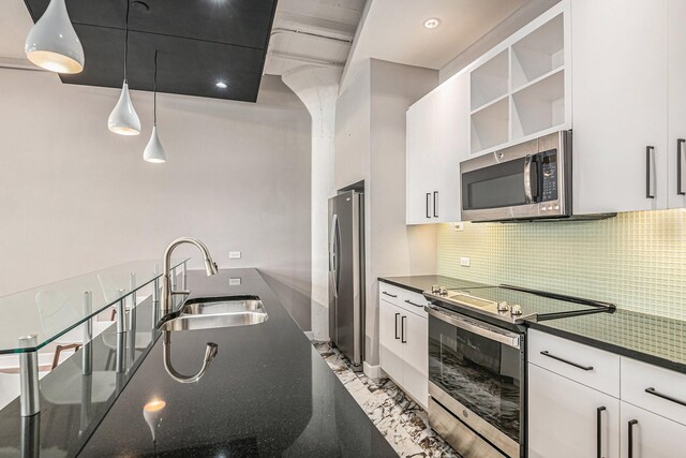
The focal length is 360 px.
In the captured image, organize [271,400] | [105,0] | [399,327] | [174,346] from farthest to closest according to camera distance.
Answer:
[399,327] → [105,0] → [174,346] → [271,400]

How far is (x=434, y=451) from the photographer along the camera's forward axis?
7.02 ft

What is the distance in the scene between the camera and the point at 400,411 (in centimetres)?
265

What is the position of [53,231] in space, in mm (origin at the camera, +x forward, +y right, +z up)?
(3752, -3041, -22)

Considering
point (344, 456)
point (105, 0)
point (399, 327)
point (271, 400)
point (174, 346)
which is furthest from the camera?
point (399, 327)

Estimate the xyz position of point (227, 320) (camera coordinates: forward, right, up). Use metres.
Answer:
(2.19, -0.71, -0.56)

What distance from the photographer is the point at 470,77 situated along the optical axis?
2441mm

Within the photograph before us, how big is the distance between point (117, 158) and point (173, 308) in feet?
9.08

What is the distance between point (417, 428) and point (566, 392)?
1237mm

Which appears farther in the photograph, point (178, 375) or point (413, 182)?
point (413, 182)

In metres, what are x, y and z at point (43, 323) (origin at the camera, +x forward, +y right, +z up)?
(0.86, -0.72, -0.23)

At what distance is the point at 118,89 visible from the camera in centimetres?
391

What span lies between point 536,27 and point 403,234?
183 cm

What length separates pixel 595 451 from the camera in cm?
133

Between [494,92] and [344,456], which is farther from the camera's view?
[494,92]

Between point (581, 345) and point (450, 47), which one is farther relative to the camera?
point (450, 47)

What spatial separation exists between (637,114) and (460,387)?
1.60 meters

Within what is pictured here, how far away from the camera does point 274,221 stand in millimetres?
4352

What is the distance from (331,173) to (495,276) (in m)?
2.31

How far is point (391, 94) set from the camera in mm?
3264

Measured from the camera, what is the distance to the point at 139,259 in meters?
3.95

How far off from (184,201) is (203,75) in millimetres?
1442

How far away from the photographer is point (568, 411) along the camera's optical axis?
143 centimetres
